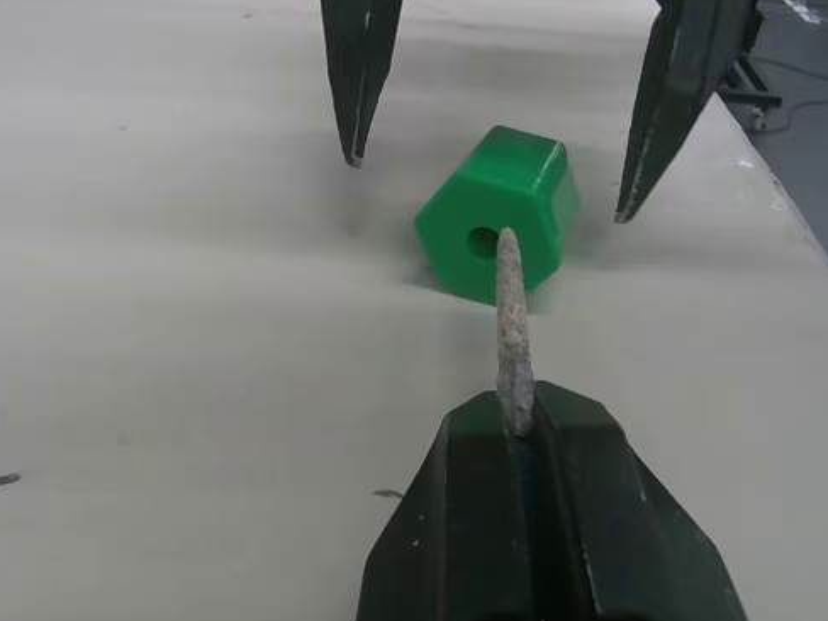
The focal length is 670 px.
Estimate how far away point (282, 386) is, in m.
0.122
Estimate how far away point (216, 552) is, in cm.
9.6
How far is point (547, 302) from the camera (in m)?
0.149
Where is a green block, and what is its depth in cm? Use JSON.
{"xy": [514, 182], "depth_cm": 13.3}
